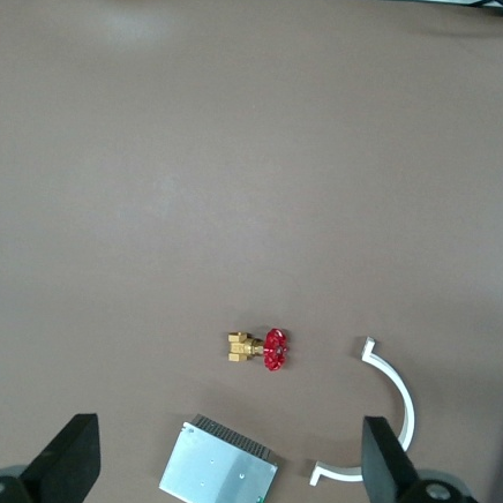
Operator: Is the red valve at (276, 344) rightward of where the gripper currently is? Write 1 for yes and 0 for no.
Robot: 1
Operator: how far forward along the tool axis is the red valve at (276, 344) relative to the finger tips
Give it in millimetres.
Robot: Roughly 377 mm ahead of the tips.
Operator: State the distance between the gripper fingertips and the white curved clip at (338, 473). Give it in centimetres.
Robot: The white curved clip at (338, 473) is 44.7 cm away.
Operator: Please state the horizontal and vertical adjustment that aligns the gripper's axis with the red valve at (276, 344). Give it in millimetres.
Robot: To center the red valve at (276, 344) on the tool axis, the gripper moves 31 mm to the right and 60 mm down.
